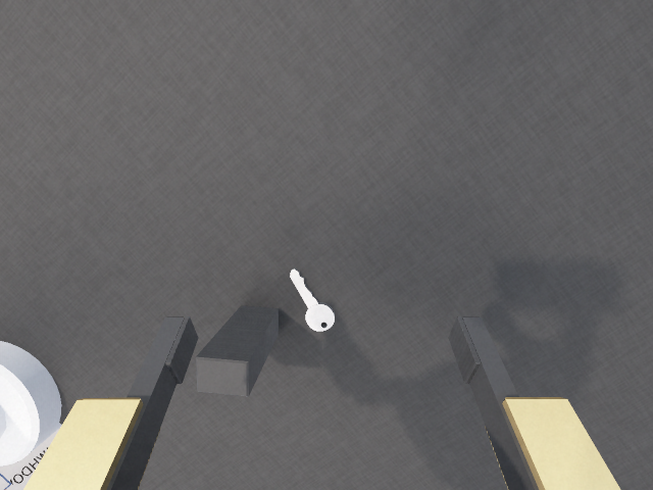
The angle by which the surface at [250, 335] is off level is 90 deg.
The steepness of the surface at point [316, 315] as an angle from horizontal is 0 deg.
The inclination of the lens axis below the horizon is 78 deg.
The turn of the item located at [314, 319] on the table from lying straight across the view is 52 deg.
